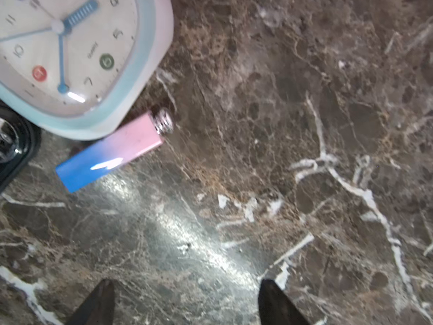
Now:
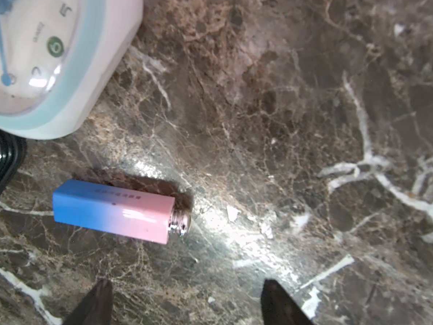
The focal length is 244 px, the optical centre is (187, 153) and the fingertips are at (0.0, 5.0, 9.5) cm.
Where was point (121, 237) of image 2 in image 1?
[124, 225]
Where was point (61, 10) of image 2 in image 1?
[114, 33]
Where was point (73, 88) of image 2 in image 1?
[121, 97]
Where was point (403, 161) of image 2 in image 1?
[346, 158]
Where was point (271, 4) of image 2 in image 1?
[257, 38]
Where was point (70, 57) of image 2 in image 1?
[124, 72]
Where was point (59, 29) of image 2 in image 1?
[111, 48]
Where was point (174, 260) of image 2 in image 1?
[171, 245]
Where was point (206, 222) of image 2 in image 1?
[200, 209]
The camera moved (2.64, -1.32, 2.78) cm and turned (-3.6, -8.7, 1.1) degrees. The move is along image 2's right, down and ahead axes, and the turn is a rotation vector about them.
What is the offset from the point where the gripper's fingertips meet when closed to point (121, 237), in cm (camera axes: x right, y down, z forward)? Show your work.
Same point in image 1: (124, 225)
Lens distortion: small
Without the rotation = (124, 225) rotated by (3.6, 8.7, -1.1) degrees = (164, 208)
Parallax in x = 164 - 121 = 43 px
Pixels from centre = 164 - 187 = -23 px
Depth = (focal length * move right - pixels from centre * move ahead) / parallax = (244 * 2.64 - (-23) * 2.78) / 43 = (644.16 - (-63.94)) / 43 = 708.1 / 43 = 16.5 cm
Right of the camera ≈ -4.4 cm
Down from the camera ≈ 5.3 cm
From the fingertips = (right, down, depth) - fingertips = (-4.4, 5.3, 16.5) - (0.0, 5.0, 9.5) = (-4.4, 0.3, 7.0) cm
Between the fingers? no
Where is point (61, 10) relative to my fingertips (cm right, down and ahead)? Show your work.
Same point in image 1: (114, 33)
Lens distortion: small
Without the rotation = (114, 33) rotated by (3.6, 8.7, -1.1) degrees = (149, 19)
Parallax in x = 149 - 61 = 88 px
Pixels from centre = 149 - 187 = -38 px
Depth = (focal length * move right - pixels from centre * move ahead) / parallax = (244 * 2.64 - (-38) * 2.78) / 88 = (644.16 - (-105.64)) / 88 = 749.8 / 88 = 8.5 cm
Right of the camera ≈ -4.4 cm
Down from the camera ≈ -4.7 cm
From the fingertips = (right, down, depth) - fingertips = (-4.4, -4.7, 8.5) - (0.0, 5.0, 9.5) = (-4.4, -9.7, -1.0) cm
Between the fingers? no
